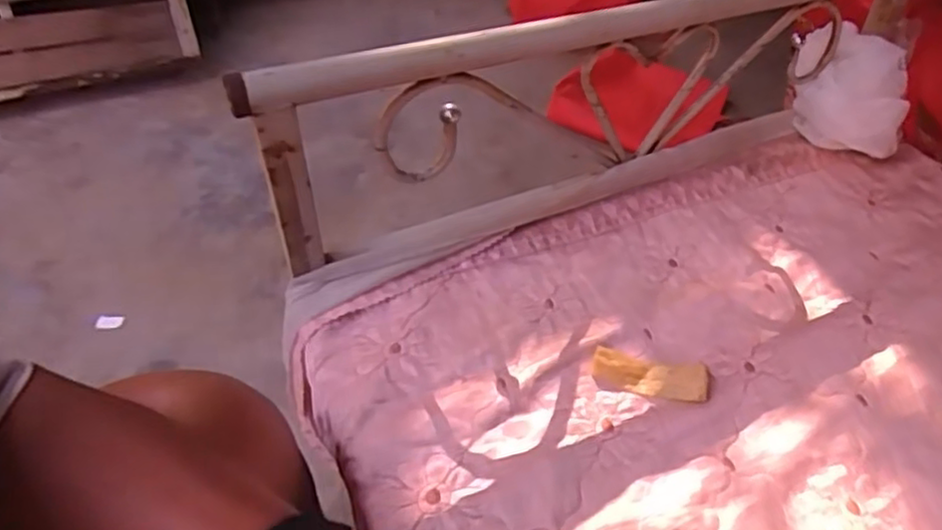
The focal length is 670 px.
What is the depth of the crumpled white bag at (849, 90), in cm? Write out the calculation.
Opposite edges: (849, 22), (849, 151)
Physical size ≈ 16.4 cm
Apparent size = 151 − 22 = 129 px
Depth = focal length × physical size / apparent size = 670 × 16.4 / 129 = 85.2 cm
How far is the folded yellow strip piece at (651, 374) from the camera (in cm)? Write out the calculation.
Opposite edges: (591, 366), (709, 387)
Physical size ≈ 10.5 cm
Apparent size = √((709 − 591)² + (387 − 366)²) = 120 px
Depth = focal length × physical size / apparent size = 670 × 10.5 / 120 = 58.6 cm
